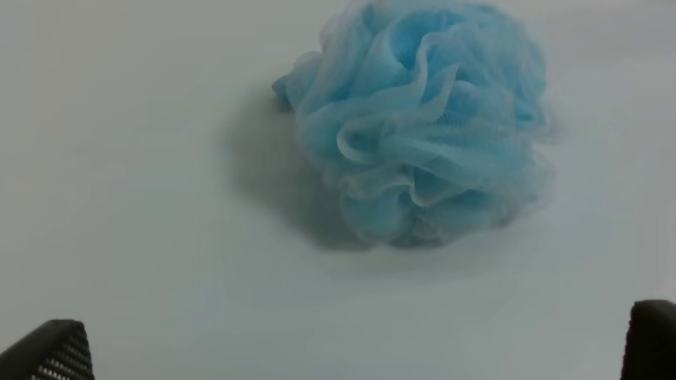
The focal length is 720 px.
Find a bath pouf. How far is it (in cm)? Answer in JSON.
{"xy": [422, 112], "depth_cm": 34.2}
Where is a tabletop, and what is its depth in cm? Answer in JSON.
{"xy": [111, 147], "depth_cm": 45.2}
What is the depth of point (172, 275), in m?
0.403
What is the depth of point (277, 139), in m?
0.453
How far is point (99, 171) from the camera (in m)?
0.443
